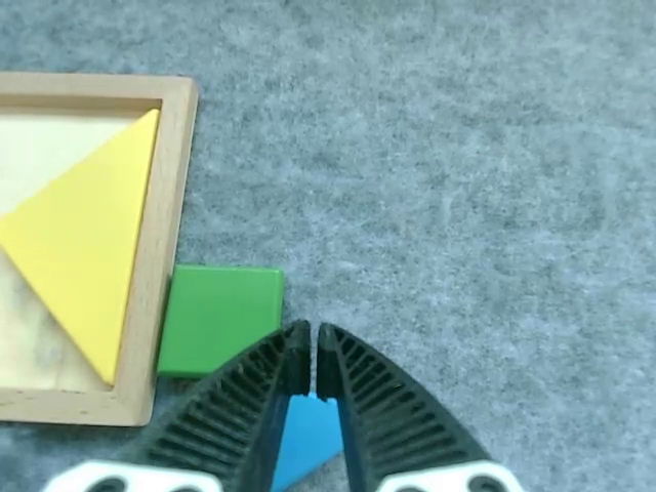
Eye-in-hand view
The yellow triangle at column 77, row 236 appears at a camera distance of 15.2 cm.
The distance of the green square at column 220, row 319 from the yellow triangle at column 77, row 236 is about 5.5 cm.
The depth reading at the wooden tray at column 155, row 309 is 14.6 cm.
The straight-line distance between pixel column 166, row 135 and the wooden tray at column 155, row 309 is 6.2 cm.
